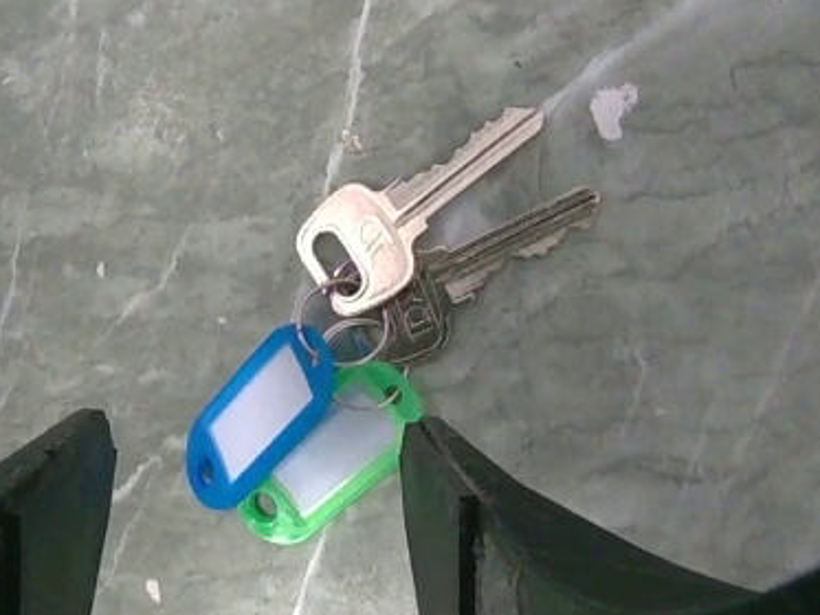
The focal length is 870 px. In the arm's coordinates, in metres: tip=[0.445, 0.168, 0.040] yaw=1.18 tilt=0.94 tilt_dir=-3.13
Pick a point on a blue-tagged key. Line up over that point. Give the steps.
Blue-tagged key: pixel (275, 398)
Spot straight below the gripper: (326, 408)
Error right in the picture ≈ -0.012 m
Error up in the picture ≈ 0.002 m
Picture right, in the arm's axes = (cos(yaw), sin(yaw)) = (cos(1.18), sin(1.18)) = (0.381, 0.925)
Picture up, in the arm's axes = (-sin(yaw), cos(yaw)) = (-0.925, 0.381)
Move = error right × picture right + error up × picture up = -0.012 × (0.381, 0.925) + 0.002 × (-0.925, 0.381) = (-0.006, -0.010) m
Goal = tip + move = (0.445, 0.168) + (-0.006, -0.010) = (0.439, 0.158) m
Distance to move = √((-0.006)² + (-0.010)²) = 0.012 m
Lined up to begin with (within 0.02 m)? 0.012 < 0.02, so yes
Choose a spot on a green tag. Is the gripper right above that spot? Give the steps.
Green tag: pixel (348, 453)
Spot straight below the gripper: (326, 408)
Error right in the picture ≈ 0.002 m
Error up in the picture ≈ -0.009 m
Picture right, in the arm's axes = (cos(yaw), sin(yaw)) = (cos(1.18), sin(1.18)) = (0.381, 0.925)
Picture up, in the arm's axes = (-sin(yaw), cos(yaw)) = (-0.925, 0.381)
Move = error right × picture right + error up × picture up = 0.002 × (0.381, 0.925) + (-0.009) × (-0.925, 0.381) = (0.009, -0.002) m
Goal = tip + move = (0.445, 0.168) + (0.009, -0.002) = (0.454, 0.166) m
Distance to move = √(0.009² + (-0.002)²) = 0.009 m
Lined up (within 0.02 m)? 0.009 < 0.02, so yes
